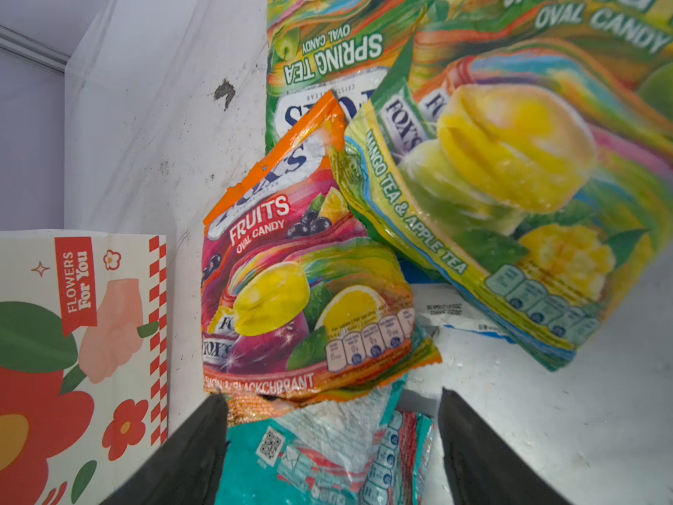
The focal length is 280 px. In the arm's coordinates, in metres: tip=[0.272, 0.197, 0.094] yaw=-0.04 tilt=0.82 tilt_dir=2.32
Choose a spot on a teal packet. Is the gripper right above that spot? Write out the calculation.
Teal packet: pixel (314, 459)
Where the gripper would land: (365, 380)
Offset right in the image ~ -0.026 m
Offset up in the image ~ -0.038 m
Image right, in the arm's axes = (cos(yaw), sin(yaw)) = (cos(-0.04), sin(-0.04)) = (0.999, -0.040)
Image up, in the arm's axes = (-sin(yaw), cos(yaw)) = (0.040, 0.999)
Move = offset right * image right + offset up * image up = -0.026 * (0.999, -0.040) + (-0.038) * (0.040, 0.999) = (-0.027, -0.037) m
Goal = tip + move = (0.272, 0.197) + (-0.027, -0.037) = (0.245, 0.160) m
Distance to move = sqrt((-0.027)**2 + (-0.037)**2) = 0.046 m
Lined up (within 0.02 m)? 0.046 >= 0.02, so no
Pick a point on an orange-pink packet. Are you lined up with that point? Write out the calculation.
Orange-pink packet: pixel (301, 284)
Where the gripper would land: (365, 380)
Offset right in the image ~ -0.032 m
Offset up in the image ~ 0.036 m
Image right, in the arm's axes = (cos(yaw), sin(yaw)) = (cos(-0.04), sin(-0.04)) = (0.999, -0.040)
Image up, in the arm's axes = (-sin(yaw), cos(yaw)) = (0.040, 0.999)
Move = offset right * image right + offset up * image up = -0.032 * (0.999, -0.040) + 0.036 * (0.040, 0.999) = (-0.031, 0.037) m
Goal = tip + move = (0.272, 0.197) + (-0.031, 0.037) = (0.241, 0.234) m
Distance to move = sqrt((-0.031)**2 + 0.037**2) = 0.048 m
Lined up (within 0.02 m)? 0.048 >= 0.02, so no
